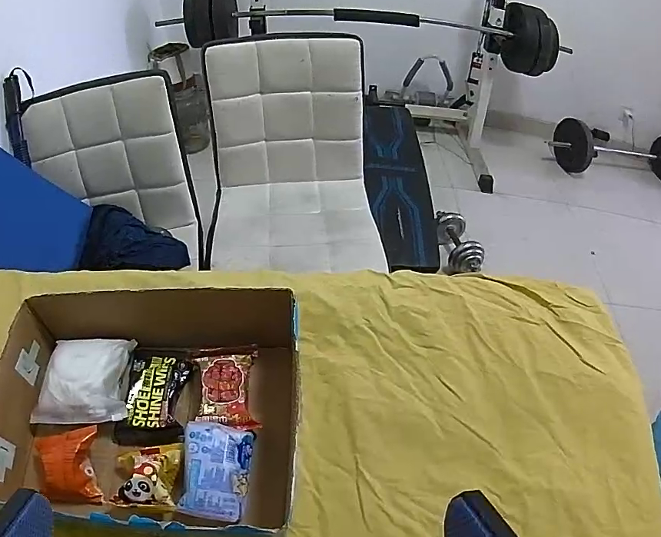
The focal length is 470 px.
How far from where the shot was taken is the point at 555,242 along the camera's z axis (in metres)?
1.77

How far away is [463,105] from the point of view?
2.17 m

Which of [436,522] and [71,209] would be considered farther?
[71,209]

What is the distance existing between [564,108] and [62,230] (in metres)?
2.40

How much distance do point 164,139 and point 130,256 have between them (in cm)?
28.7

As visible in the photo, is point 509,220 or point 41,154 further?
point 509,220

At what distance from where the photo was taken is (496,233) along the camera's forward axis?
177.3 centimetres

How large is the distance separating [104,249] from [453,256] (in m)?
1.07

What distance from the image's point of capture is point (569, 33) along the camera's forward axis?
1876 mm

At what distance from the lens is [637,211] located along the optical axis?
2.02 m

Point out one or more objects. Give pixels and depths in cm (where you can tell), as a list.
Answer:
- yellow panda packet (148, 475)
- white pouch (86, 380)
- black packet (157, 399)
- cardboard box (287, 419)
- red packet (225, 389): 48.4 cm
- orange packet (67, 465)

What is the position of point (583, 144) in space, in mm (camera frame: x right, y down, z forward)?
(1235, -644, 1998)

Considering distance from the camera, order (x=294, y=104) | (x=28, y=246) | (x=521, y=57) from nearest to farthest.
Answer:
1. (x=28, y=246)
2. (x=294, y=104)
3. (x=521, y=57)

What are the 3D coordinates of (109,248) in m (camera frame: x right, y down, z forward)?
(-0.484, -0.057, 0.964)

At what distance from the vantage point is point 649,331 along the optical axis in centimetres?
149.4

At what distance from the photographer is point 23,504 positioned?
0.08 m

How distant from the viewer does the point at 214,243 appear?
3.493 ft

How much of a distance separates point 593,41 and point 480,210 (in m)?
1.17
